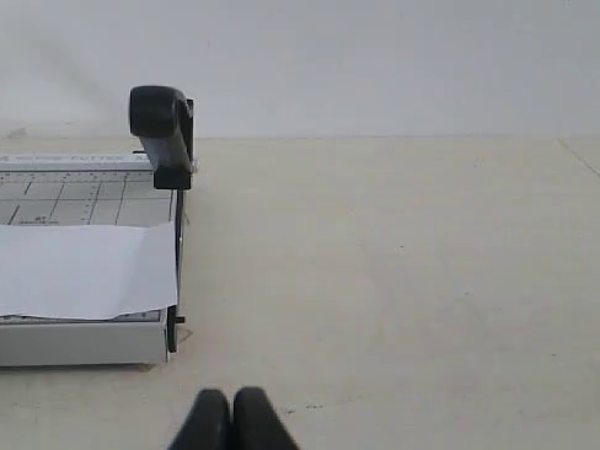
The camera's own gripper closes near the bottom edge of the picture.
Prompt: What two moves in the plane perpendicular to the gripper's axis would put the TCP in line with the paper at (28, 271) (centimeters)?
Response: The gripper should go 13.1 cm left and 6.7 cm down.

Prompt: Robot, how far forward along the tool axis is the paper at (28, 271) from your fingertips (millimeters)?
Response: 276 mm forward.

